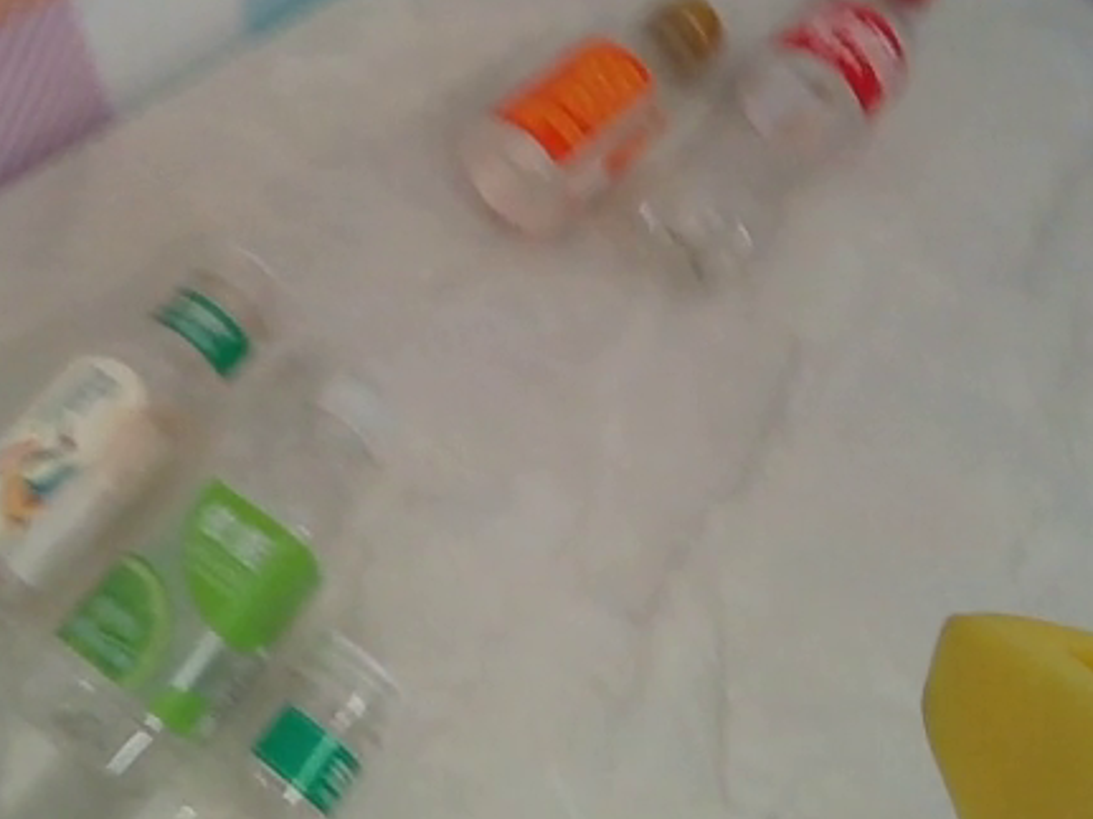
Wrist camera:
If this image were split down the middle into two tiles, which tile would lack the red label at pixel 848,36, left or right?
Left.
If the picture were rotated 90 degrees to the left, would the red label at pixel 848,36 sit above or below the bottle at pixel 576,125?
Above.
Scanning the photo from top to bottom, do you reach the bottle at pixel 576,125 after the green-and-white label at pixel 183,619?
No.
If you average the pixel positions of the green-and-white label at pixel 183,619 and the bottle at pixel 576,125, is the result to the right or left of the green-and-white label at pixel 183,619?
Right.
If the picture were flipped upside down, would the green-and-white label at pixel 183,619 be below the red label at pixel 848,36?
No.
